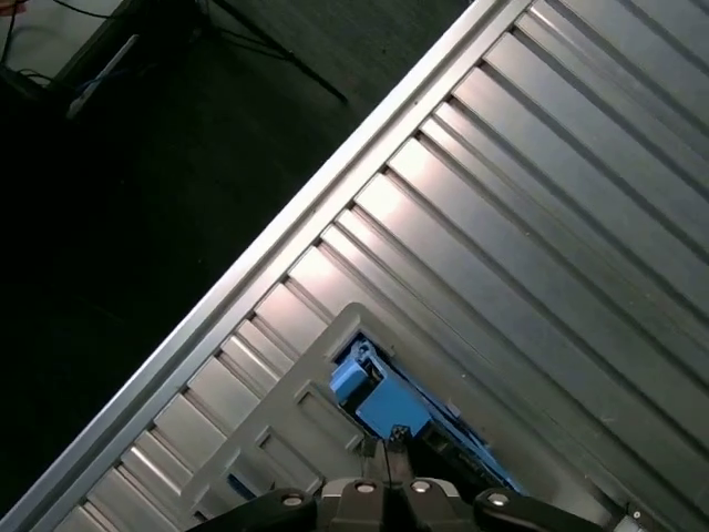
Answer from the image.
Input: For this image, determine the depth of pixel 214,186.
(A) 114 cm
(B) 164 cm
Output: A
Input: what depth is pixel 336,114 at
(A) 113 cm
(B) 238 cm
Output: A
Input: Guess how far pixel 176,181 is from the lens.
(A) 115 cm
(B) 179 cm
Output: A
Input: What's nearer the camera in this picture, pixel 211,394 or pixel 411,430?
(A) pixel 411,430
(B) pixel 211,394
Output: A
